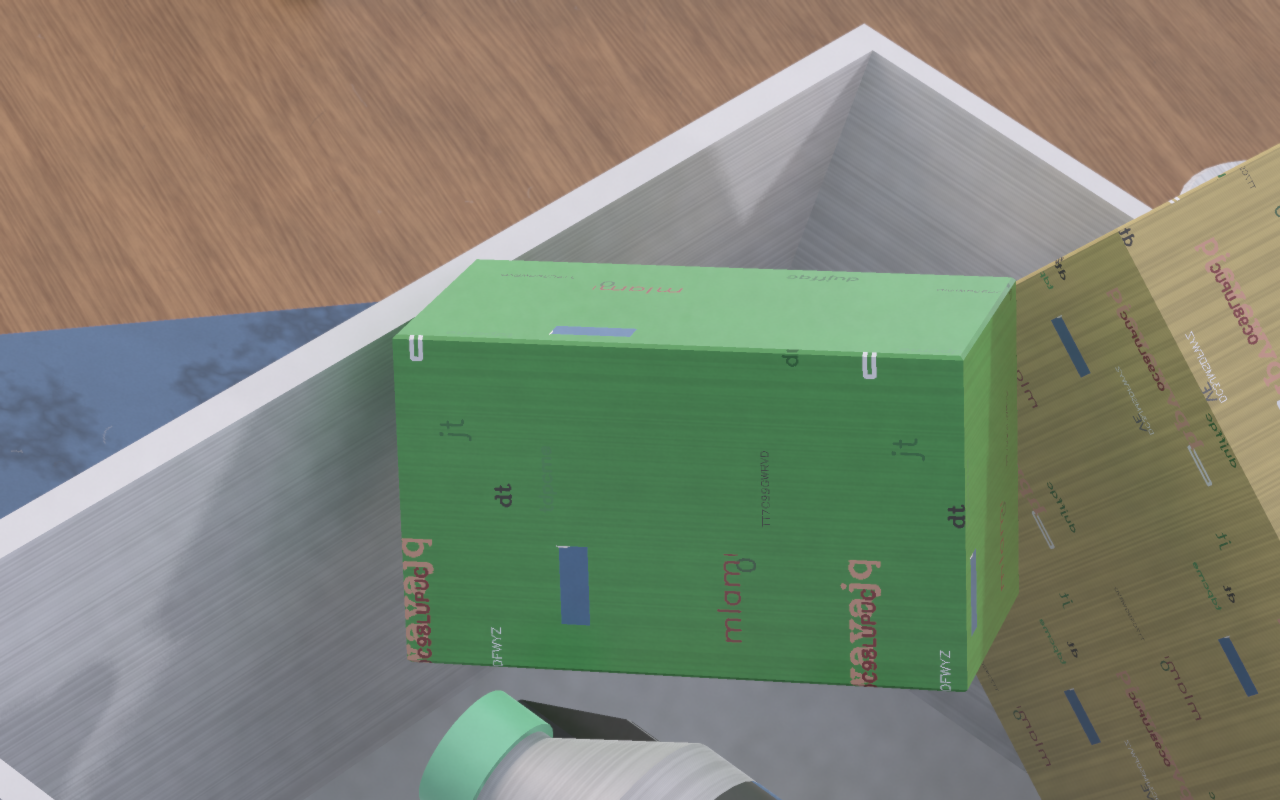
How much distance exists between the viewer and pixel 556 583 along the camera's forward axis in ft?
3.541

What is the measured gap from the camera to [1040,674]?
1192 millimetres

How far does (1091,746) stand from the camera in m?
1.186

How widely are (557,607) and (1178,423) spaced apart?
14.3 cm

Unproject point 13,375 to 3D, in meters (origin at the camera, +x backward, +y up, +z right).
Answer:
(-1.329, 0.007, -0.170)

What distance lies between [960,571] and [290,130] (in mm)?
1614

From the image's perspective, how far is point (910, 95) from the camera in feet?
4.116

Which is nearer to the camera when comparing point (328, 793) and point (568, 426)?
point (568, 426)

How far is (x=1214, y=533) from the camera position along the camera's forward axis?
3.580 feet

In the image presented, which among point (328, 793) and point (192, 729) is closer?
point (192, 729)

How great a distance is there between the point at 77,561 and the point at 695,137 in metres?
0.233

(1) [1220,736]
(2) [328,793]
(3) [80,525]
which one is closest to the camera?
(3) [80,525]

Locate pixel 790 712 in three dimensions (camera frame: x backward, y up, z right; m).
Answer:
(-1.307, -0.083, 0.040)

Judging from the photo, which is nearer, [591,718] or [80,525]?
[80,525]

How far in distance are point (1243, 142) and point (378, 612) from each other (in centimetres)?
177.8

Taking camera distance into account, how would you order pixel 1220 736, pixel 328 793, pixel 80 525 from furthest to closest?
pixel 328 793 > pixel 1220 736 > pixel 80 525

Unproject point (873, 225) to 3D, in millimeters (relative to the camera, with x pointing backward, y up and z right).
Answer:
(-1277, 46, 61)

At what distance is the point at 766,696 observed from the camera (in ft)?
4.295

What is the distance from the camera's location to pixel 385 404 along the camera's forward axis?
3.691ft

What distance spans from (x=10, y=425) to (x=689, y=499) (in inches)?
12.01

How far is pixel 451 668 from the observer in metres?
1.259

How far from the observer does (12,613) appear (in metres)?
1.024

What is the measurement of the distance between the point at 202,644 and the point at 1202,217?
24.6 cm
